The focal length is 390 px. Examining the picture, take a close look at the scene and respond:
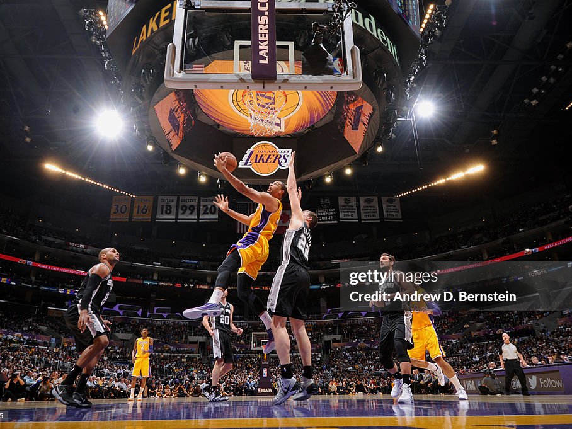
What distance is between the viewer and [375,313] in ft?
111

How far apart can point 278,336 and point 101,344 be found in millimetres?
2427

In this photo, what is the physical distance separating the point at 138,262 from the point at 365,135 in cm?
2757

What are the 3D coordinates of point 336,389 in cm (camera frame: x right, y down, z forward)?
(246, 853, 1909)

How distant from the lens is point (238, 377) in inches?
871

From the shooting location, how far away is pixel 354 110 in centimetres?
988

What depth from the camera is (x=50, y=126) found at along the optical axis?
70.0 ft

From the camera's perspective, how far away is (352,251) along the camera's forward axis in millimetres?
38034

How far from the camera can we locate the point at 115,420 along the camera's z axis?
3.42 meters

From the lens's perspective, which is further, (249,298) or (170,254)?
(170,254)

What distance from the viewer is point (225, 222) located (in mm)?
37156

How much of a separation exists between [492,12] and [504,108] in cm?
548

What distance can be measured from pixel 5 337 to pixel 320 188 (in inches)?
882

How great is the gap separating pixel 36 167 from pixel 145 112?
74.9 feet

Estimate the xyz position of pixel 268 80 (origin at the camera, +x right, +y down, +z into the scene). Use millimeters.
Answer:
(-227, -1731, 5059)

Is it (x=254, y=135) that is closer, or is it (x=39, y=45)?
(x=254, y=135)

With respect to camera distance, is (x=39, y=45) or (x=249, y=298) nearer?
(x=249, y=298)

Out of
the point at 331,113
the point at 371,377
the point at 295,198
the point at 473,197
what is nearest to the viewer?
the point at 295,198

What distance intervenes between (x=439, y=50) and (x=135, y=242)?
30499mm

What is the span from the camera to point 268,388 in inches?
829

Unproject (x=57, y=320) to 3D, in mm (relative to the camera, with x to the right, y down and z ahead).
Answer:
(-17177, 8003, 28969)

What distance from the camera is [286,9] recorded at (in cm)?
585

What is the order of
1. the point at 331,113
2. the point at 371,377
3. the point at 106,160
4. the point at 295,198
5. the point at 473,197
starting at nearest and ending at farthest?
the point at 295,198 < the point at 331,113 < the point at 371,377 < the point at 106,160 < the point at 473,197
